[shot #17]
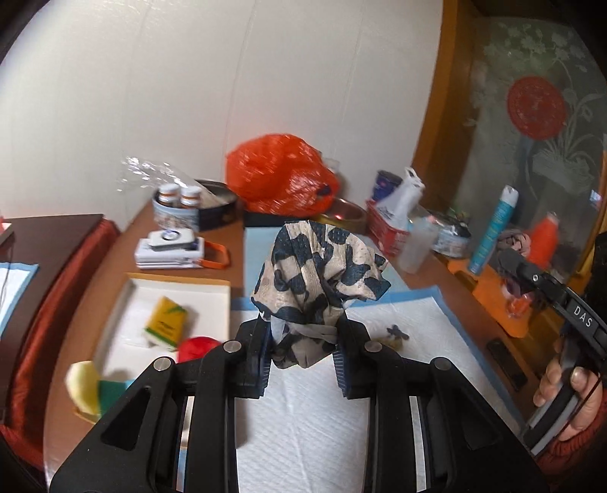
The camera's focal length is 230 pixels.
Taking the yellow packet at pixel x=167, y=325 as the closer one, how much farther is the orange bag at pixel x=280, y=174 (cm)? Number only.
31.1

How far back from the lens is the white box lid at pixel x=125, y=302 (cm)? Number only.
32.6

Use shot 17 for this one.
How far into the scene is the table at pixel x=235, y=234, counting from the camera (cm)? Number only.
60.1

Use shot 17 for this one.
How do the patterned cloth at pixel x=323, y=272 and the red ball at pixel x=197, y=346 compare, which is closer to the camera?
patterned cloth

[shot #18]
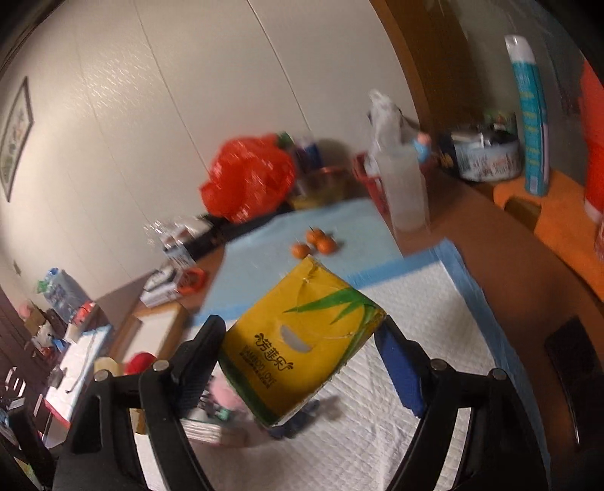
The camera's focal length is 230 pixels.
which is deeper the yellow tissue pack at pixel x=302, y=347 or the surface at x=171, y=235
surface at x=171, y=235

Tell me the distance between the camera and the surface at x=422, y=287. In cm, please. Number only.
28.8

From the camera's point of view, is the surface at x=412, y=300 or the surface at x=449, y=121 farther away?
surface at x=449, y=121

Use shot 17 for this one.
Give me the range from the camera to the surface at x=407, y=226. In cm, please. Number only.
63.0

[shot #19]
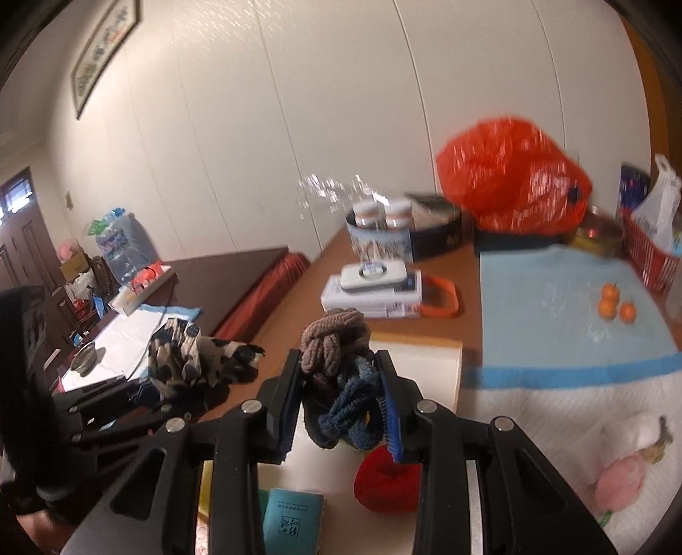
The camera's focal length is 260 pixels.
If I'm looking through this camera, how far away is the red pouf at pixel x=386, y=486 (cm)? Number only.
15.5

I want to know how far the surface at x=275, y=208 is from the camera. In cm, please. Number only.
85.2

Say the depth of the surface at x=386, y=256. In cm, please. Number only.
49.5

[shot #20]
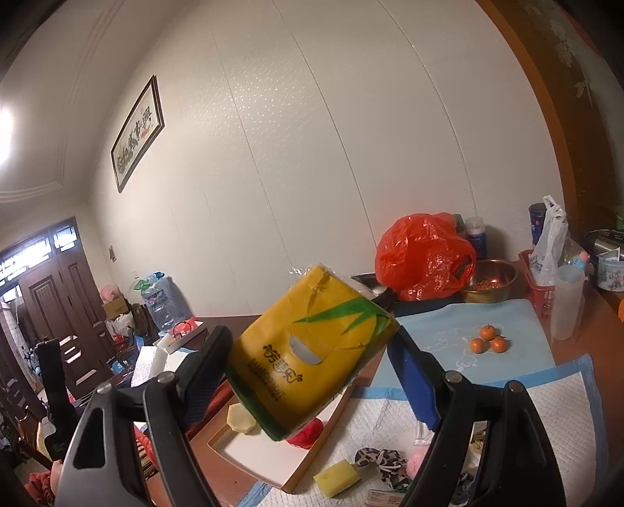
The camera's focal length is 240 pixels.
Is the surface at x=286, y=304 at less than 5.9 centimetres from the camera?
nope

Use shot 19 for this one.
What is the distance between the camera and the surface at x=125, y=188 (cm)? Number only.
106.7

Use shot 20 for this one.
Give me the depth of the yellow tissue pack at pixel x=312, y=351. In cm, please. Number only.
9.2

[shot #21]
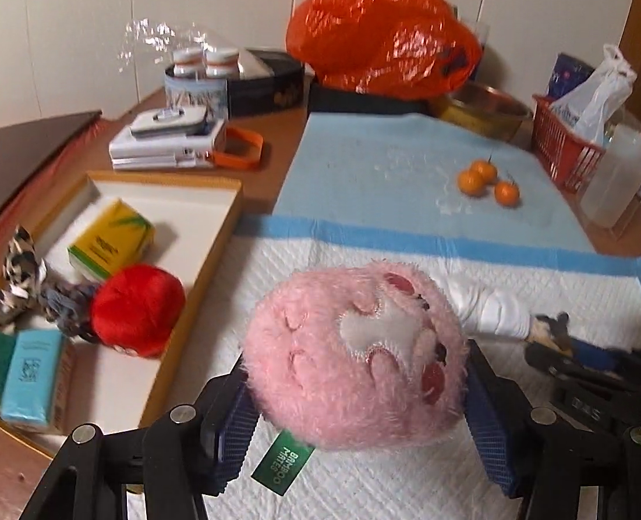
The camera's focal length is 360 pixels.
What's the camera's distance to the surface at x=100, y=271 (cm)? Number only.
25.4

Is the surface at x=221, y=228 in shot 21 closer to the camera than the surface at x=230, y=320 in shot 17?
yep

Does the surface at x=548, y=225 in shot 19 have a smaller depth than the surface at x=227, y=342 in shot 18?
nope

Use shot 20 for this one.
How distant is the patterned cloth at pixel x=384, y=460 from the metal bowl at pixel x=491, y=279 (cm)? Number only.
56.8

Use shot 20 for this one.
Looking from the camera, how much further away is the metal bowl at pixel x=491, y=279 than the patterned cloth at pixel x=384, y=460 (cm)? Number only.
30.5

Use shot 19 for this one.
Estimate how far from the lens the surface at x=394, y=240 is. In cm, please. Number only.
47.2

